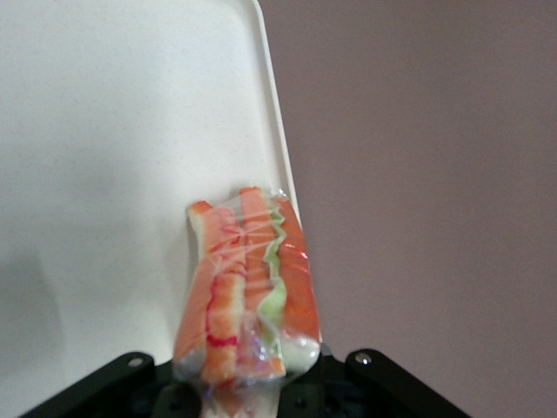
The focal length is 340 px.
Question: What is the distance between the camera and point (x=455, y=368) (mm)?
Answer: 253

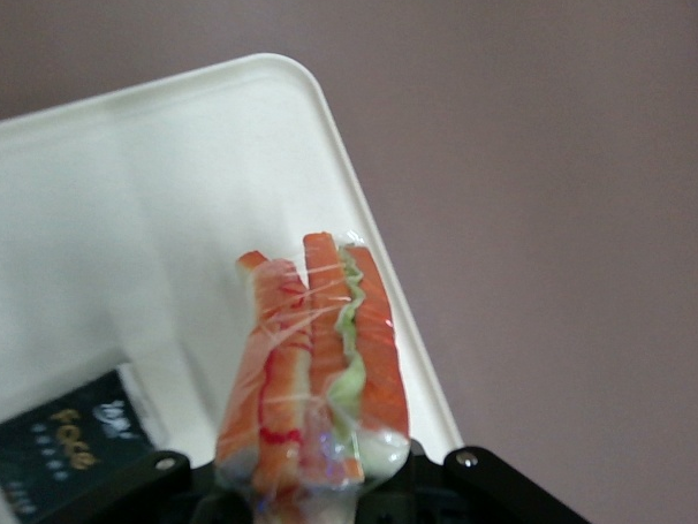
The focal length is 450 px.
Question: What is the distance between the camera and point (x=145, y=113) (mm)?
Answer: 281

